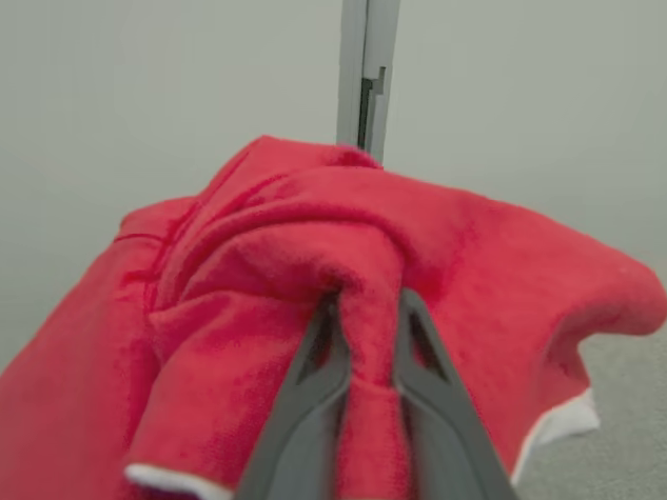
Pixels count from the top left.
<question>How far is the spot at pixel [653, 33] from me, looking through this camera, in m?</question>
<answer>0.725 m or so.</answer>
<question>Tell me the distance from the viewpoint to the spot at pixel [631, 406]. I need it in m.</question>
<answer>Looks like 0.311 m.</answer>
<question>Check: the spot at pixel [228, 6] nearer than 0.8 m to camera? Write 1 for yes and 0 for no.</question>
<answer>1</answer>
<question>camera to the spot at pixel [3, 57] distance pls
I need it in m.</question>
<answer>0.576 m from the camera.</answer>
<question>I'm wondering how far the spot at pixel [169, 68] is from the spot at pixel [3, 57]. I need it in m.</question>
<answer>Roughly 0.165 m in a straight line.</answer>
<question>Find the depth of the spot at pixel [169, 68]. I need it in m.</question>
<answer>It's about 0.618 m away.</answer>
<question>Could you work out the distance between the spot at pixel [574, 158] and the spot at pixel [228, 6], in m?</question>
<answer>Close to 0.557 m.</answer>
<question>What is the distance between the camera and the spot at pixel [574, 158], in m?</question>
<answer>0.799 m from the camera.</answer>
